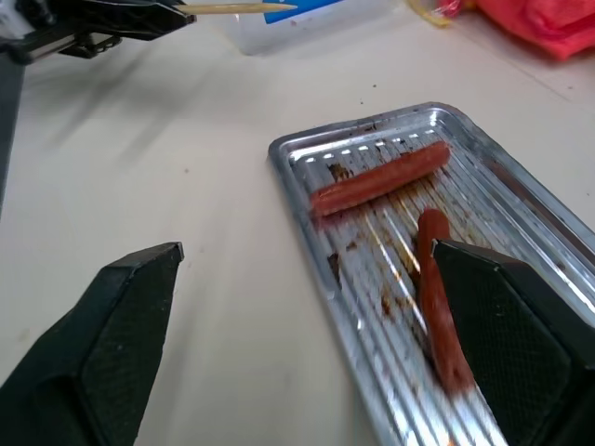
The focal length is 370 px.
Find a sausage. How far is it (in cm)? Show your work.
Pixel: (377, 177)
Edges: (375, 168), (385, 193)
Size in the image = sqrt((385 - 375)**2 + (193 - 168)**2) = 27 px
Actual size ~ 1.7 cm
Distance from the camera = focal length * actual size / size in the image = 370 * 1.7 / 27 = 23.3 cm
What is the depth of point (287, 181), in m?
0.23
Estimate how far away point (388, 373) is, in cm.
15.9
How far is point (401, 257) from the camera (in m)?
0.19
